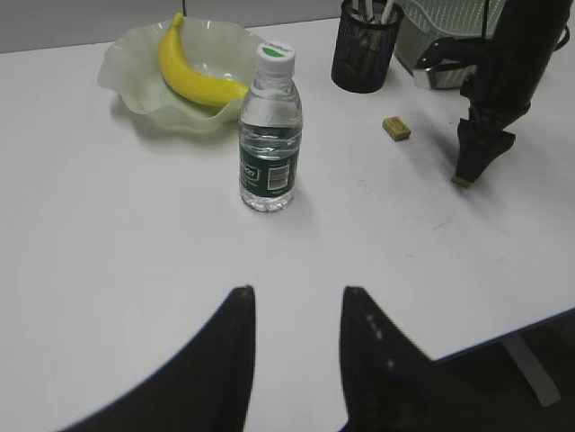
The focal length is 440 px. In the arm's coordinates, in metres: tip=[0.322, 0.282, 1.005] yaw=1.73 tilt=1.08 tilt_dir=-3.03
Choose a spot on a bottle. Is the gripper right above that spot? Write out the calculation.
Bottle: pixel (270, 121)
Where the gripper would land: below the image
Offset right in the image ≈ -0.007 m
Offset up in the image ≈ 0.246 m
Image right, in the arm's axes = (cos(yaw), sin(yaw)) = (cos(1.73), sin(1.73)) = (-0.159, 0.987)
Image up, in the arm's axes = (-sin(yaw), cos(yaw)) = (-0.987, -0.159)
Move = offset right × image right + offset up × image up = -0.007 × (-0.159, 0.987) + 0.246 × (-0.987, -0.159) = (-0.242, -0.046) m
Goal = tip + move = (0.322, 0.282) + (-0.242, -0.046) = (0.080, 0.236) m
Length of the move = √((-0.242)² + (-0.046)²) = 0.246 m
Lined up (within 0.02 m)? 0.246 ≥ 0.02, so no
